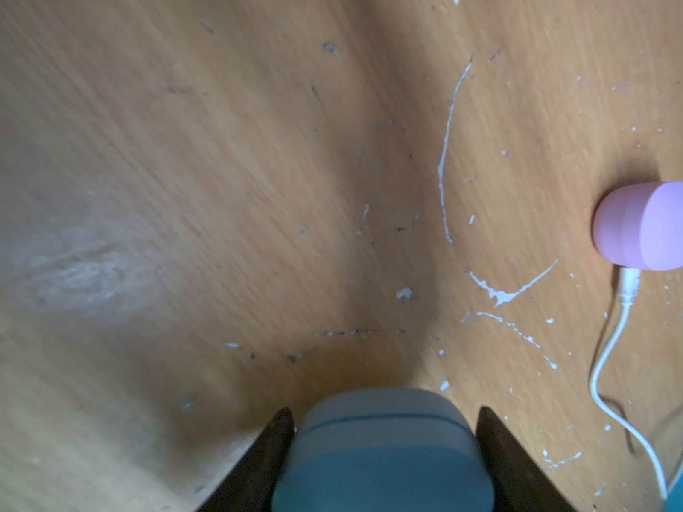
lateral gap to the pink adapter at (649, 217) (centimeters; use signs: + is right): 12.2
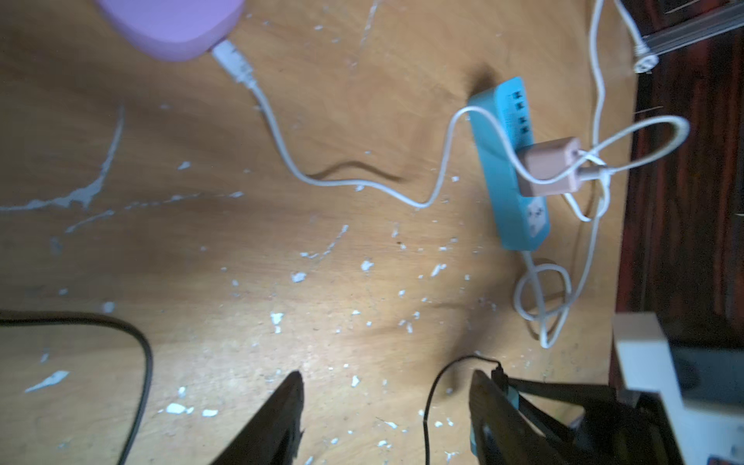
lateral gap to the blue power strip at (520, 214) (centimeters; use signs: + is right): 13.8
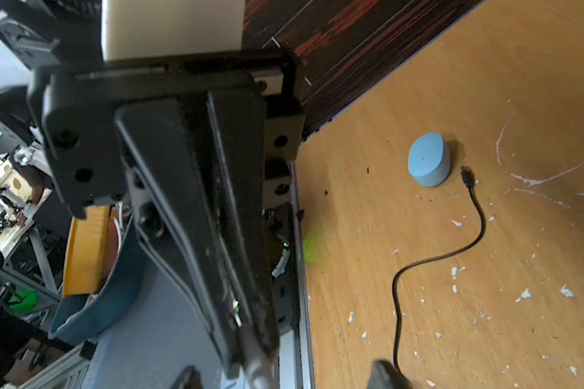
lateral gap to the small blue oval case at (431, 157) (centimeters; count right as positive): 16.3
